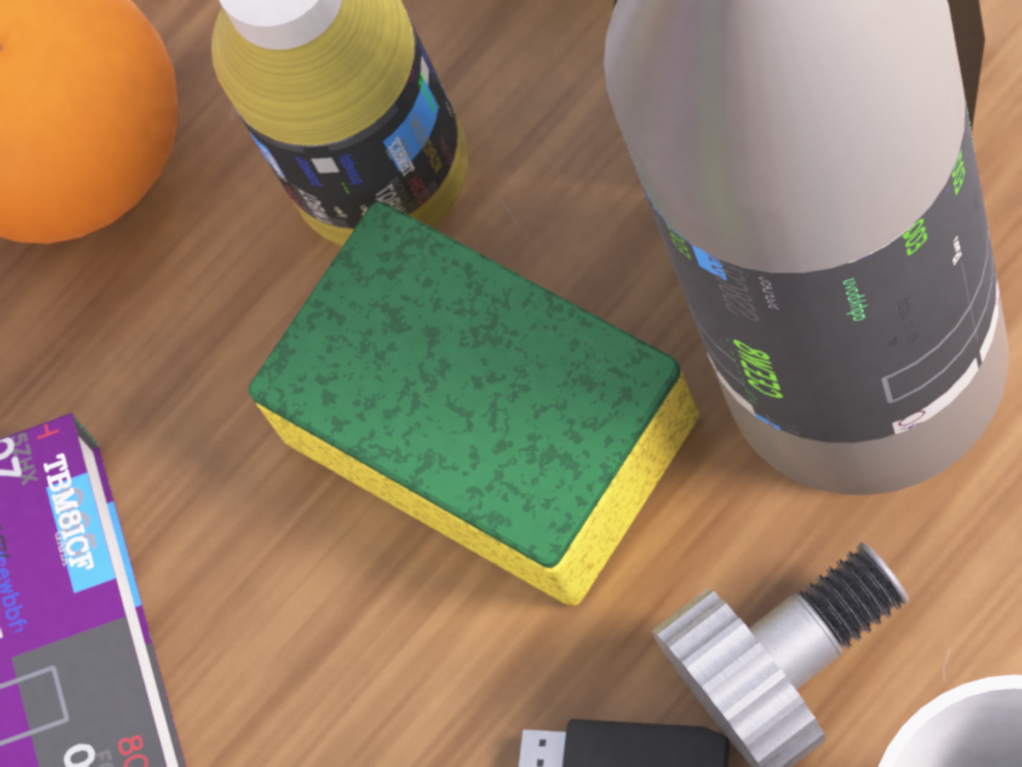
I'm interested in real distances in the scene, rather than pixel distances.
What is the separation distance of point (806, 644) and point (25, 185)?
9.60 inches

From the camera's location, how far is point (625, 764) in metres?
0.90

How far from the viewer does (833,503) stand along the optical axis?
0.93 metres

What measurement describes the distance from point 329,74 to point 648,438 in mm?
124

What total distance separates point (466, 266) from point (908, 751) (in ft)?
0.62

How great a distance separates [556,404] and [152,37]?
159 mm

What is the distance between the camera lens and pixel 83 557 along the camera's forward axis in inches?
36.77

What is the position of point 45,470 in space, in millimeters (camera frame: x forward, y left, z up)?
(945, 124, -23)

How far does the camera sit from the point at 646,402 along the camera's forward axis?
90.4 centimetres

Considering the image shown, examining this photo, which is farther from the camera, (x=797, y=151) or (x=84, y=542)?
(x=84, y=542)

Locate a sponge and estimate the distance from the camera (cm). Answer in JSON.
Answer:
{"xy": [476, 401], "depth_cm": 91.3}

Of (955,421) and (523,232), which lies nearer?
(955,421)

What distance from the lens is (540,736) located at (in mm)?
910

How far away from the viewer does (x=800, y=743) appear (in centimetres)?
87.5

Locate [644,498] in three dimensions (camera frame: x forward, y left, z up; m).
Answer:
(0.931, -0.035, -0.030)

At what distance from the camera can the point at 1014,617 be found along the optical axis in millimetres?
904

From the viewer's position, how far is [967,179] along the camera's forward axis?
0.81 m

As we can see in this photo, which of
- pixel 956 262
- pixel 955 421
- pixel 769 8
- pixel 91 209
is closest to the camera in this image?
pixel 769 8
